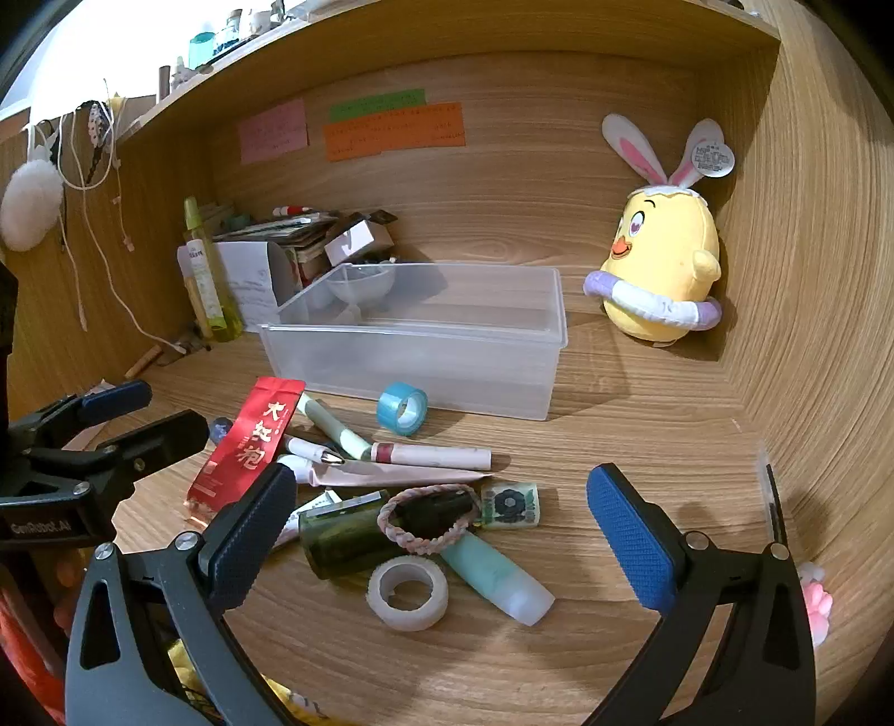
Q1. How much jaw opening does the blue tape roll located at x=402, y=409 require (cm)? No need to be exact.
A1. My estimate is 4 cm.

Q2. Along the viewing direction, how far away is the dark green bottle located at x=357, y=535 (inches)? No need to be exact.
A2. Its depth is about 6 in.

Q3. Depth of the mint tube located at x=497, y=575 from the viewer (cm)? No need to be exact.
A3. I'd estimate 15 cm.

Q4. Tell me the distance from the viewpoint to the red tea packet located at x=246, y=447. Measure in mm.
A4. Somewhere near 206 mm.

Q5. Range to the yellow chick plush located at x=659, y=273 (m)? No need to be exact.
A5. The camera is 0.27 m from the yellow chick plush located at x=659, y=273.

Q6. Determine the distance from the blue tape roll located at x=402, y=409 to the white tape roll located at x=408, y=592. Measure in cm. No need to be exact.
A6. Straight line: 14 cm.

